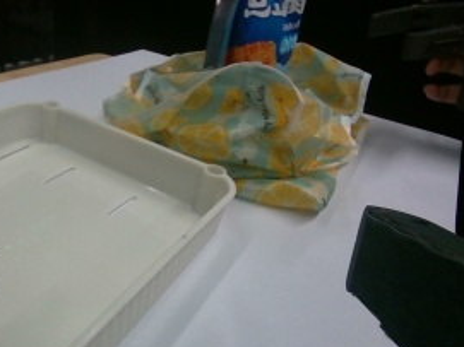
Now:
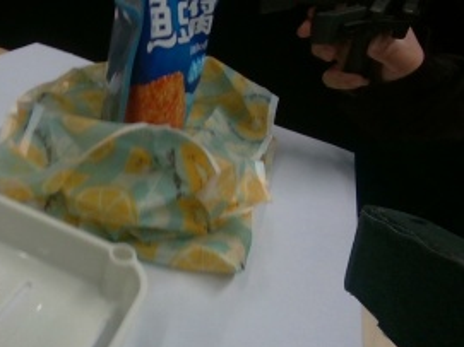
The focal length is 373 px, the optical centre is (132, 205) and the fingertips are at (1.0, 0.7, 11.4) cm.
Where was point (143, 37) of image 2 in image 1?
[240, 3]
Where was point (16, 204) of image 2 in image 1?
[128, 133]
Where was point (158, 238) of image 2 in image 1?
[246, 175]
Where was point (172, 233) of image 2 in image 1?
[258, 170]
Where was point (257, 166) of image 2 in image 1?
[343, 119]
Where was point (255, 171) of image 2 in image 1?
[341, 122]
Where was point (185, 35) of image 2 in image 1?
[279, 9]
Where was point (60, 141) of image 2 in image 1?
[167, 91]
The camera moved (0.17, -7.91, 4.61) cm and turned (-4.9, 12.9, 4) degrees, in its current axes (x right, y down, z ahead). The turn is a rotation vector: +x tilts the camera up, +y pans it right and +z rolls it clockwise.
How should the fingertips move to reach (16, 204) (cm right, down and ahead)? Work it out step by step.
In image 1: (128, 133)
Lens distortion: small
With the camera's turn undone = (128, 133) rotated by (4.9, -12.9, -4) degrees = (35, 100)
Disparity in y = 100 - 204 = -104 px
Pixels from centre = 100 - 205 = -105 px
Depth = (focal length · move down - pixels from centre · move ahead) / disparity = (373 · (-7.91) - (-105) · 4.61) / (-104) = (-2950.43 - (-484.05)) / (-104) = -2466.38 / (-104) = 23.7 cm
Right of the camera = (x - centre x) · depth / focal length = (16 - 132) · 23.7 / 373 = -7.4 cm
Down from the camera = (y - centre y) · depth / focal length = (204 - 205) · 23.7 / 373 = -0.1 cm
Offset = (right, down, depth) - fingertips = (-7.4, -0.1, 23.7) - (1.0, 0.7, 11.4) = (-8.4, -0.8, 12.3) cm
Would closing now pinch that exact spot? no
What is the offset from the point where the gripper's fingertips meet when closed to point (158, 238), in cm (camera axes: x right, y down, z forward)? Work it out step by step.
In image 1: (246, 175)
Lens distortion: small
With the camera's turn undone = (246, 175) rotated by (4.9, -12.9, -4) degrees = (156, 140)
Disparity in y = 140 - 238 = -98 px
Pixels from centre = 140 - 205 = -65 px
Depth = (focal length · move down - pixels from centre · move ahead) / disparity = (373 · (-7.91) - (-65) · 4.61) / (-98) = (-2950.43 - (-299.65)) / (-98) = -2650.78 / (-98) = 27.0 cm
Right of the camera = (x - centre x) · depth / focal length = (158 - 132) · 27.0 / 373 = 1.9 cm
Down from the camera = (y - centre y) · depth / focal length = (238 - 205) · 27.0 / 373 = 2.4 cm
Offset = (right, down, depth) - fingertips = (1.9, 2.4, 27.0) - (1.0, 0.7, 11.4) = (0.9, 1.7, 15.6) cm
Would closing now pinch that exact spot? no
